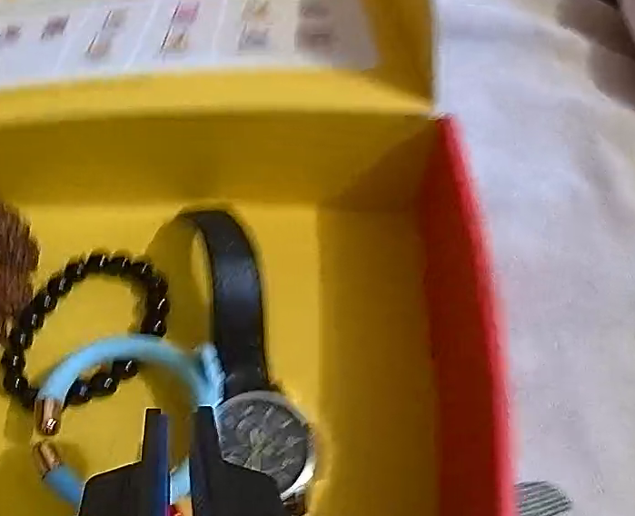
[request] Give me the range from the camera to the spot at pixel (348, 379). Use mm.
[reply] About 197 mm.
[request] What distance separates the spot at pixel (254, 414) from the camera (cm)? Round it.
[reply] Approximately 18 cm.
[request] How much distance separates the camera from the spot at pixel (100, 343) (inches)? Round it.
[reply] Its depth is about 7 in.
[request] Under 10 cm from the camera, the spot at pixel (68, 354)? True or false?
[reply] false
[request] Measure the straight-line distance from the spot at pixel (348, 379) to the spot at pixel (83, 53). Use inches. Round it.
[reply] Straight line: 7 in.
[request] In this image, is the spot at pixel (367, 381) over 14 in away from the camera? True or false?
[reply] false
